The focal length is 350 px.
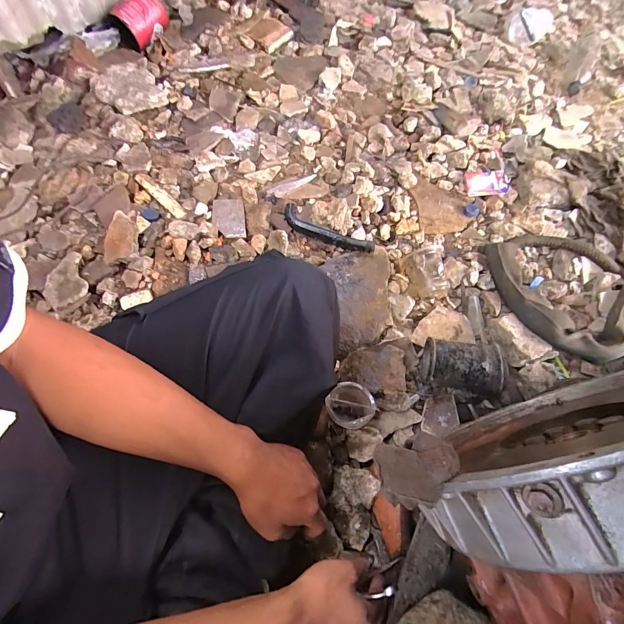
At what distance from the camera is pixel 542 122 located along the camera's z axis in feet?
2.96

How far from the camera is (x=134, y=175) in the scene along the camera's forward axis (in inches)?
30.43

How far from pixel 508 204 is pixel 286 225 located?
19.86 inches

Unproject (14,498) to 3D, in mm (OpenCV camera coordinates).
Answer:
(-237, 148, 276)

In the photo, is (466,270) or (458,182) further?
(458,182)

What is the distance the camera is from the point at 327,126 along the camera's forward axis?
860mm

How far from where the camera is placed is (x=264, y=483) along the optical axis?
34.3 centimetres

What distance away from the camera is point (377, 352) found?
0.62m

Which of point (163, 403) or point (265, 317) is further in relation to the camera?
point (265, 317)

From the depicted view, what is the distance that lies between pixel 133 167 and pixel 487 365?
0.81 meters

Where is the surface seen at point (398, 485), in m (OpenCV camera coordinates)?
(0.076, 0.153, 0.305)

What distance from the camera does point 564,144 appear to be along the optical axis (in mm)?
883

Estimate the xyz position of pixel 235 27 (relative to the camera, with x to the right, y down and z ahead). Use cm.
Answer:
(-21.3, -79.9, 97.1)

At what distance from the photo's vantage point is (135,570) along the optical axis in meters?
0.33

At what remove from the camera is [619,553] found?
0.684 ft

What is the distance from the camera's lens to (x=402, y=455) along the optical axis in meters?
0.30

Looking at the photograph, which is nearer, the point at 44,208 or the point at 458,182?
the point at 44,208

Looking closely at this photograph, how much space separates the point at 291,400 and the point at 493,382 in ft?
1.21

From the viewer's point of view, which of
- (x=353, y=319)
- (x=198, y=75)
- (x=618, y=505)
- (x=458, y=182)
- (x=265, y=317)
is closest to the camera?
(x=618, y=505)

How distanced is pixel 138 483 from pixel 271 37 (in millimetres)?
1079

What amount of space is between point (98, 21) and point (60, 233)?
0.64 meters

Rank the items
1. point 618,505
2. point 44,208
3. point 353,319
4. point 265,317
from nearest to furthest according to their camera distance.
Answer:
1. point 618,505
2. point 265,317
3. point 353,319
4. point 44,208

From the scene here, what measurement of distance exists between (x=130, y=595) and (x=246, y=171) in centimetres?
76.1
